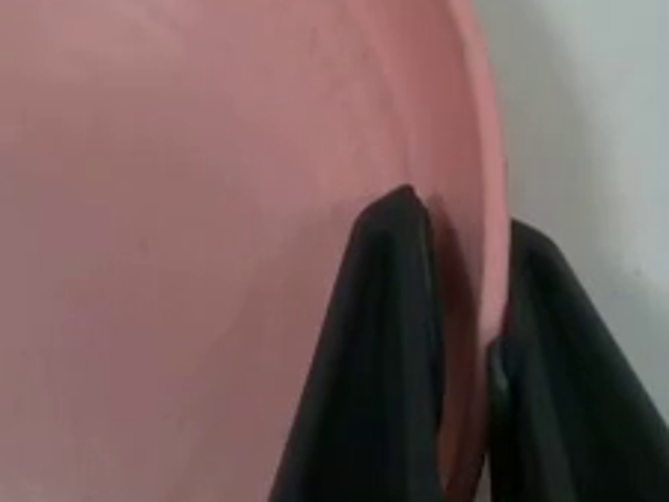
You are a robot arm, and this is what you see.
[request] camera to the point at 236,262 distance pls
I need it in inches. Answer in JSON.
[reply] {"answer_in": 6.0}
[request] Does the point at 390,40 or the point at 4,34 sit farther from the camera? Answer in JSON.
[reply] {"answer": "point at 4,34"}
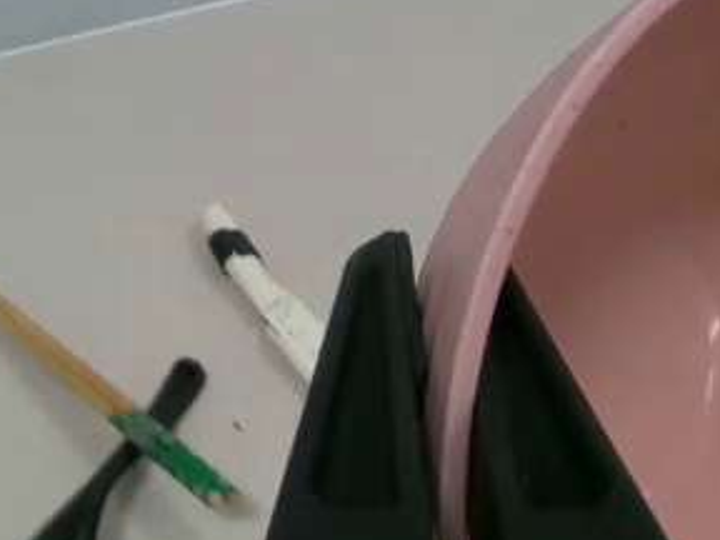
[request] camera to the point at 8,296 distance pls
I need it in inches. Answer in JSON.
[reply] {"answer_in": 18.1}
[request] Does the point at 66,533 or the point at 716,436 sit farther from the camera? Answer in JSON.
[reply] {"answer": "point at 66,533"}
